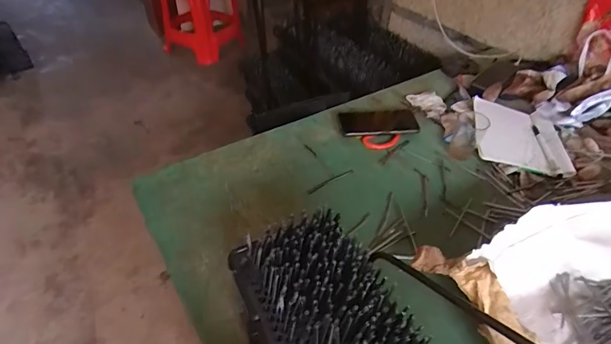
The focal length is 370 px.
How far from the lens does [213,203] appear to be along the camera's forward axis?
2.040ft

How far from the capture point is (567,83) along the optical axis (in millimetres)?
890

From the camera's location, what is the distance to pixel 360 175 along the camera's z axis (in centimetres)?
69.1

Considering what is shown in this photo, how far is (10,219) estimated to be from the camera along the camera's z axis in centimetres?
139.5

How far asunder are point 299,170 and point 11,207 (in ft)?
4.49

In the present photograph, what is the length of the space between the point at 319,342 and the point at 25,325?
3.886 ft

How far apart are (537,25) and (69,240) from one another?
5.309 ft

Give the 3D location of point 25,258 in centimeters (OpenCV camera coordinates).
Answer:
(-99.7, 30.8, 131.6)

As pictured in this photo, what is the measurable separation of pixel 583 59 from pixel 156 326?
1375mm

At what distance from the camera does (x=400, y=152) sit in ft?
2.42

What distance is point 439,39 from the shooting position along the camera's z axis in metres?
1.36

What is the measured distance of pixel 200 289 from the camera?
52.6 cm

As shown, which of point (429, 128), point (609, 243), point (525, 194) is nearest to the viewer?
point (609, 243)

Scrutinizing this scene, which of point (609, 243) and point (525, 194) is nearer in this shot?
point (609, 243)

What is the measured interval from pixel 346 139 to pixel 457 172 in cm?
22.5

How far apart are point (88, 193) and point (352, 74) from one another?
1.12 m

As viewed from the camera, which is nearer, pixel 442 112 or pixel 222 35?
pixel 442 112

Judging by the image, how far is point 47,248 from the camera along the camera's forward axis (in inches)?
51.81

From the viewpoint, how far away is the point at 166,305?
1.16m

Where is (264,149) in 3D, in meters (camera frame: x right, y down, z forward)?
(-0.081, -0.044, 0.728)

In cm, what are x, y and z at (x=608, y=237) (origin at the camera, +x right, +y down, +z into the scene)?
(46.7, 10.1, 57.0)

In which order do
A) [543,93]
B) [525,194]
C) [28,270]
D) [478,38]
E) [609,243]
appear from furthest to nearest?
1. [28,270]
2. [478,38]
3. [543,93]
4. [525,194]
5. [609,243]
